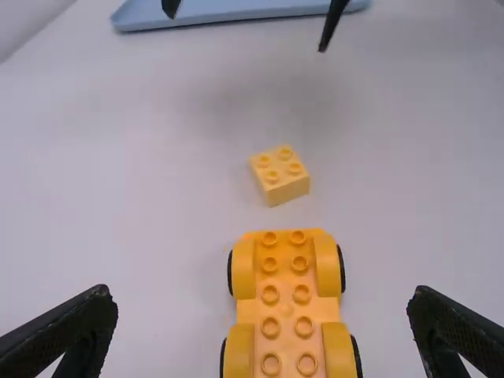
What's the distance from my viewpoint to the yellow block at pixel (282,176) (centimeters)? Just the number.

20.9

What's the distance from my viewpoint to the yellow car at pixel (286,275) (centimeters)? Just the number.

16.3

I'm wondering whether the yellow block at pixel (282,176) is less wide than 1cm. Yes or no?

no

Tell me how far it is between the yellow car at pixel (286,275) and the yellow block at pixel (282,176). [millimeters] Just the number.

71

